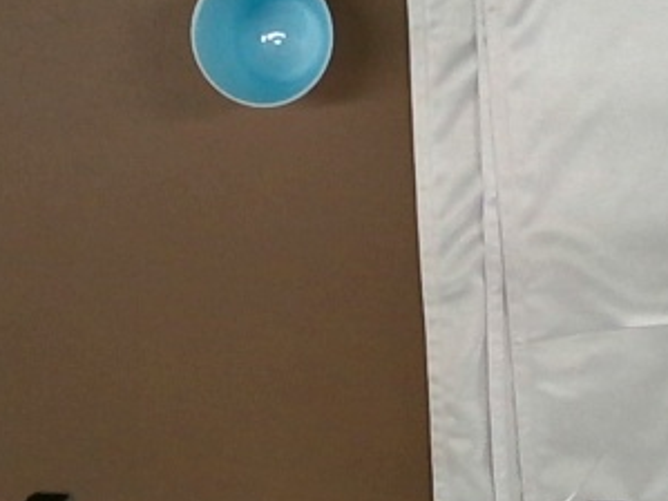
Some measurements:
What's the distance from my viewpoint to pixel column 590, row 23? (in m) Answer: 0.525m
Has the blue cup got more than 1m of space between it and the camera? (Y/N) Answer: N
